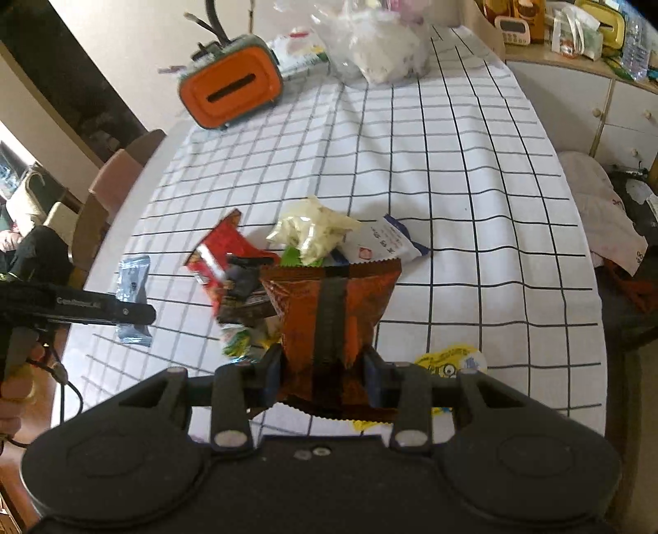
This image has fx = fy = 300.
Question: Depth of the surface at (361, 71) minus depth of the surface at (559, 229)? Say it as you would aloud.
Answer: Twenty-one centimetres.

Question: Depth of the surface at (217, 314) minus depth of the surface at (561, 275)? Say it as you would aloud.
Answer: Eight centimetres.

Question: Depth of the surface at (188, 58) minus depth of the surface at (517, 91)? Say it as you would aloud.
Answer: Thirty-eight centimetres.

